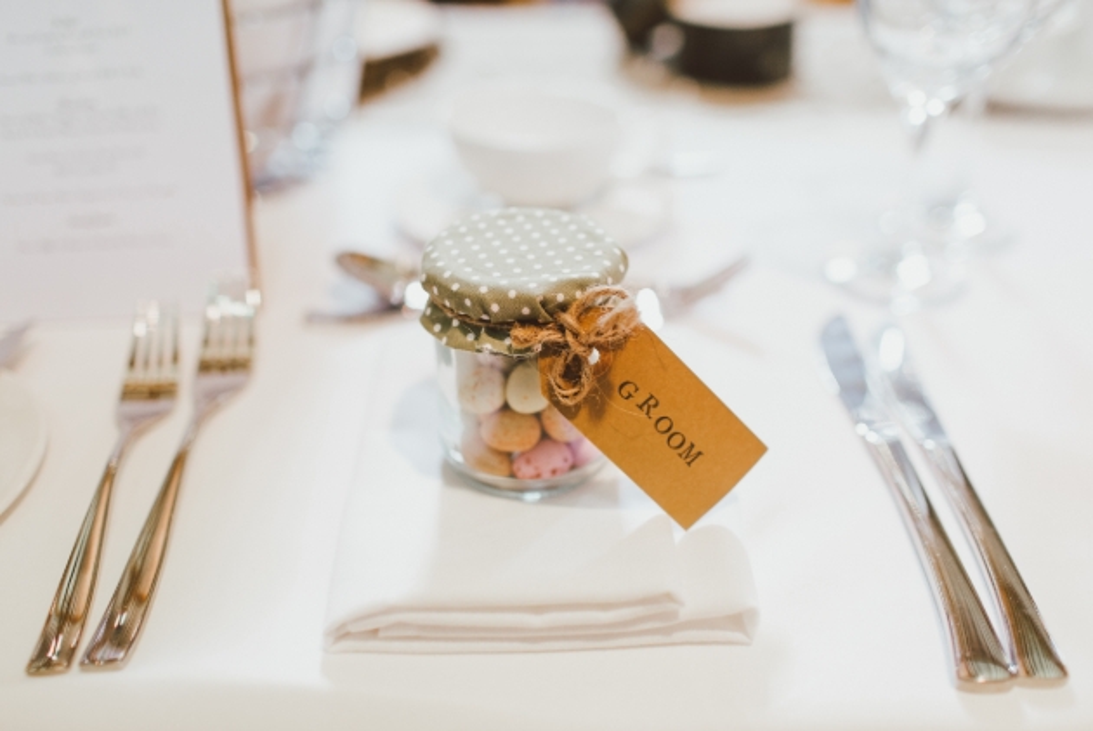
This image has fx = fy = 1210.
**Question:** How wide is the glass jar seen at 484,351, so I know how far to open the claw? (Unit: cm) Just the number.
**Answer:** 6.0

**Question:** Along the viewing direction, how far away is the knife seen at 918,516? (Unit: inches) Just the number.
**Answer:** 15.8

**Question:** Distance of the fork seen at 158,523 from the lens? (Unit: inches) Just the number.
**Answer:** 15.5

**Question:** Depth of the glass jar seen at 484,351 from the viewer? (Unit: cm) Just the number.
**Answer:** 36.7

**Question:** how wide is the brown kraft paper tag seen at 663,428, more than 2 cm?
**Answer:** yep

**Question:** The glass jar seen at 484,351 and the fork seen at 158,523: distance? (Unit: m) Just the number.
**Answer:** 0.124

